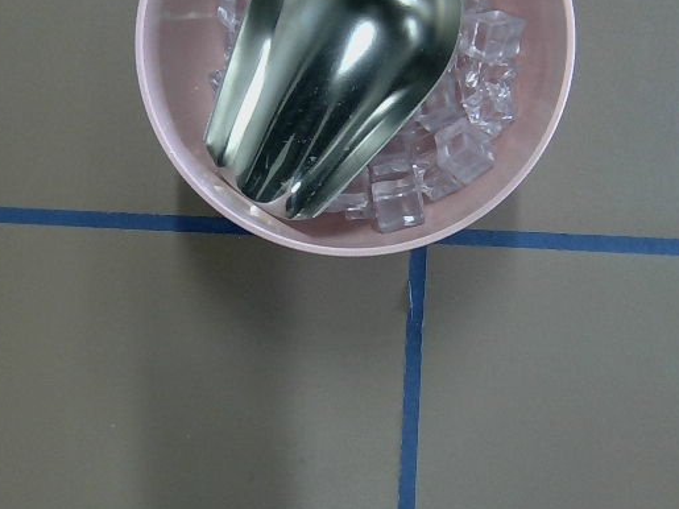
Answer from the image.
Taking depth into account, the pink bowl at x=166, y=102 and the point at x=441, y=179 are 15 centimetres apart.
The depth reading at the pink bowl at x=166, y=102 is 30 centimetres.
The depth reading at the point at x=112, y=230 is 37 centimetres.
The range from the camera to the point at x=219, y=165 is 31 centimetres.
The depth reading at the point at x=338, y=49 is 30 centimetres.
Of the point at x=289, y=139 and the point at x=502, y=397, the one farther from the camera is the point at x=502, y=397.
